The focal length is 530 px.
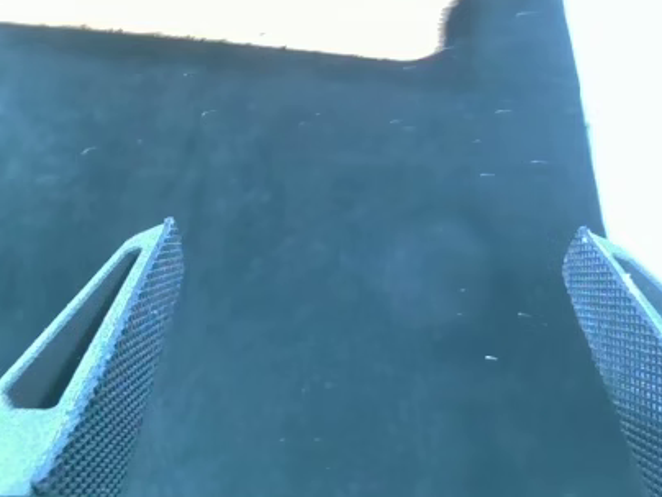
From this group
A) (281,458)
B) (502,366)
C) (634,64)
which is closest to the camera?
(281,458)

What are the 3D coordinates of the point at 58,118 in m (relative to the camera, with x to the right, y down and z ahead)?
(-0.212, -0.100, 0.416)

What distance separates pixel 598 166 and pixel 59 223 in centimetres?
43.0

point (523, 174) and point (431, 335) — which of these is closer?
point (431, 335)

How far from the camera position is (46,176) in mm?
398

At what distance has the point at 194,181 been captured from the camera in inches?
16.07

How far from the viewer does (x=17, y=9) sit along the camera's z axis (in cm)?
43.4

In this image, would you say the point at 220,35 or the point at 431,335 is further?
the point at 220,35

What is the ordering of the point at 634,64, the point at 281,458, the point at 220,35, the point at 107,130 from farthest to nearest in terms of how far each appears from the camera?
the point at 634,64 → the point at 220,35 → the point at 107,130 → the point at 281,458

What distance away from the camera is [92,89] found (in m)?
0.43

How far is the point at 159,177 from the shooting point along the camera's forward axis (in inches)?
16.01

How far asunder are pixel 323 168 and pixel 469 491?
10.05 inches

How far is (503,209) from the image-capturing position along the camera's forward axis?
423 mm

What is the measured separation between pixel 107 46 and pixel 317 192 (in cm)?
21.7

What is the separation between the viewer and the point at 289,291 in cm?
38.1

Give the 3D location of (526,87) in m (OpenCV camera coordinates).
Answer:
(0.174, -0.142, 0.475)

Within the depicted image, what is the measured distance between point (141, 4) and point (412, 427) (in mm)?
379

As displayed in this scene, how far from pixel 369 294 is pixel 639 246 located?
0.22 metres

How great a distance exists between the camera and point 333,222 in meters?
0.41

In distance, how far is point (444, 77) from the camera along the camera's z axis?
0.47 metres

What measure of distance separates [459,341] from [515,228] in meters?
0.10

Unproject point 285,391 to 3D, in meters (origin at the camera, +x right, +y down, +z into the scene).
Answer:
(-0.030, 0.096, 0.354)
